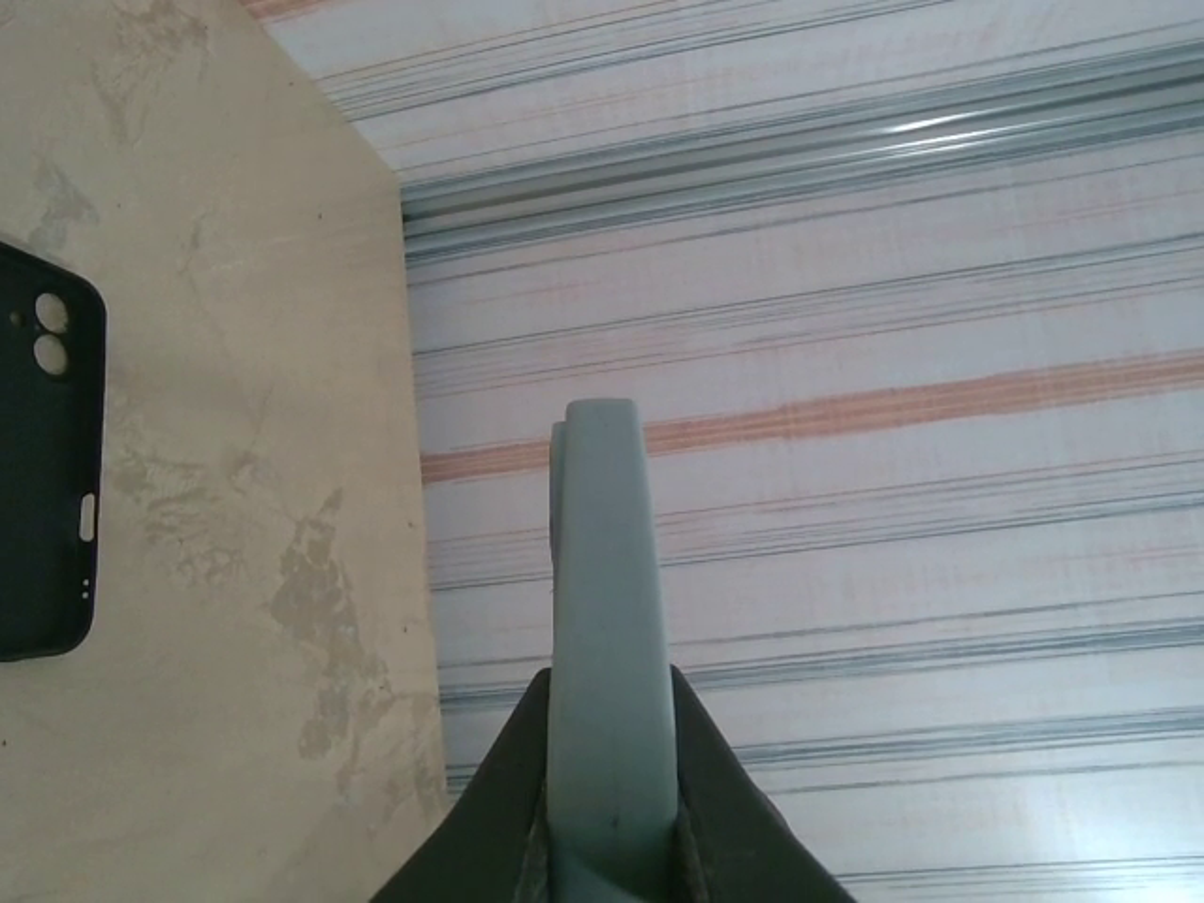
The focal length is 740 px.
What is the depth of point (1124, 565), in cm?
63.5
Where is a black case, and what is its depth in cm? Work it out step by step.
Pixel: (51, 414)
Opposite edges: (52, 266), (52, 653)
Apparent size = 653 − 266 = 387 px
True size ≈ 15.3 cm
Depth = focal length × true size ÷ apparent size = 740 × 15.3 ÷ 387 = 29.3 cm
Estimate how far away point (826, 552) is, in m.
0.672
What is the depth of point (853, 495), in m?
0.674
